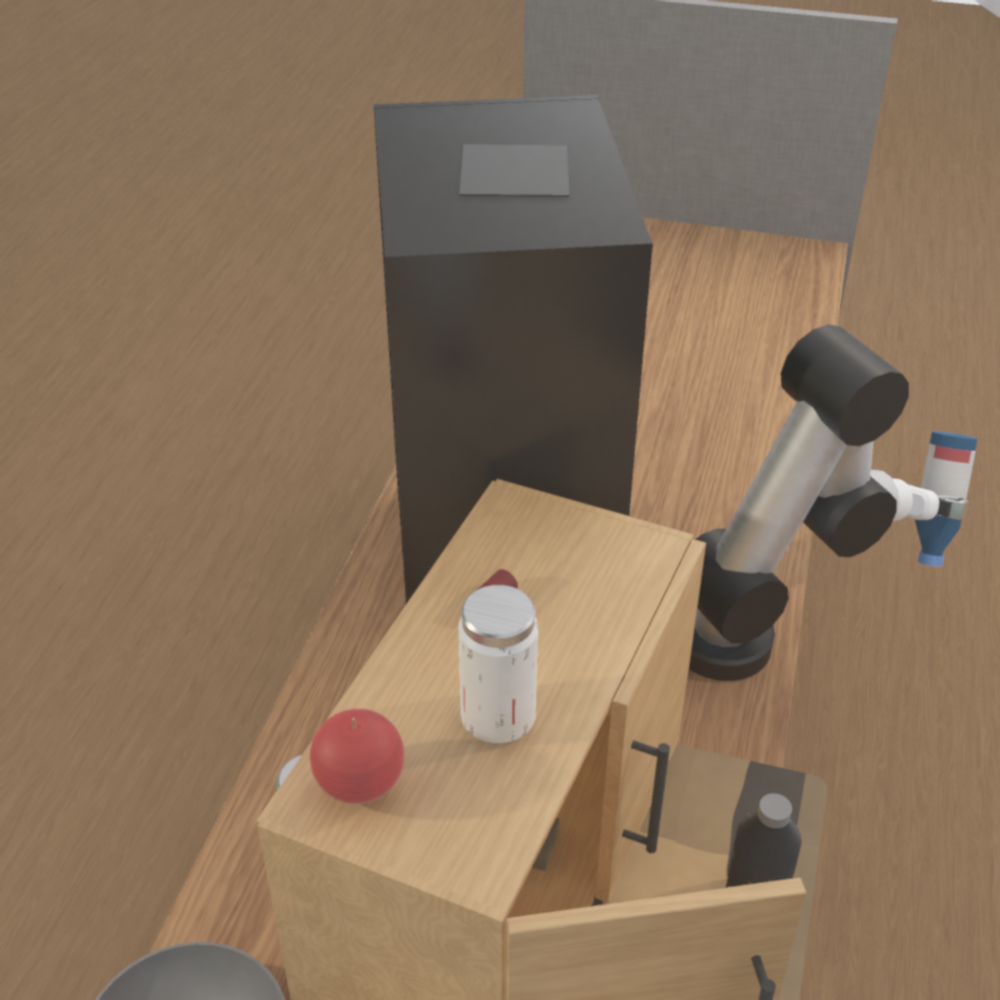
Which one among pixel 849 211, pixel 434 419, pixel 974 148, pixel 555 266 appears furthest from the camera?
pixel 974 148

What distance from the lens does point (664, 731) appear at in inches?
55.07

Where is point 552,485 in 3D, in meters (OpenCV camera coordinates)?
(0.056, -0.015, 1.425)

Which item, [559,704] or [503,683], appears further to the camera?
[559,704]

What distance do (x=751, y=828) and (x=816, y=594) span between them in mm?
1372

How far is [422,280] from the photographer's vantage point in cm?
124.6

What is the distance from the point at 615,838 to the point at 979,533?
1.69m

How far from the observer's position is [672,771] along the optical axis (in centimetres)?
148.5

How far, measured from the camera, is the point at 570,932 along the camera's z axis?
100.4cm

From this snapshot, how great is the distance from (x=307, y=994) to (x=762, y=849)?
0.44 metres

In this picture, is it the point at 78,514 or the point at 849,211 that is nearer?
the point at 849,211

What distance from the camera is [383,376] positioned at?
123.52 inches

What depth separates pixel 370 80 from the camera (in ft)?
14.45

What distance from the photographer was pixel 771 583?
151.1cm

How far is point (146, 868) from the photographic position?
6.960 feet

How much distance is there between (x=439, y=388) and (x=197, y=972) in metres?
0.61

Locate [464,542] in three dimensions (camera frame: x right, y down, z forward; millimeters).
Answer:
(-35, 42, 1318)
